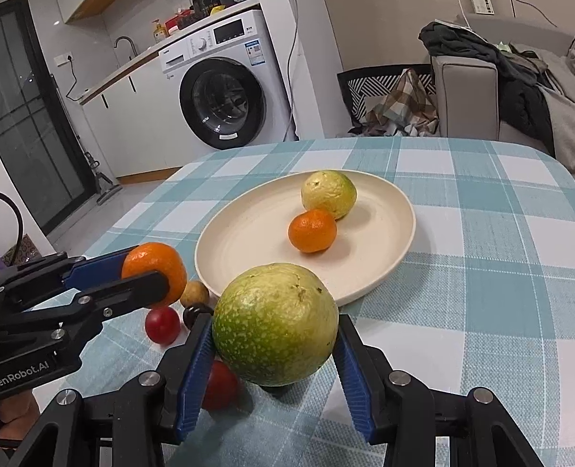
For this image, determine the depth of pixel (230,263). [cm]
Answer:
around 26.6 centimetres
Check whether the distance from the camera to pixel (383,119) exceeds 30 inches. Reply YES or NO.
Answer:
YES
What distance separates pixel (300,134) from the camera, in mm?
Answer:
around 1301 millimetres
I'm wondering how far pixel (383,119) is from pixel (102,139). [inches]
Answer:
around 83.9 inches
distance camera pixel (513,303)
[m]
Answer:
around 0.162 metres
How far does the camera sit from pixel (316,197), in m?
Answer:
around 0.261 metres
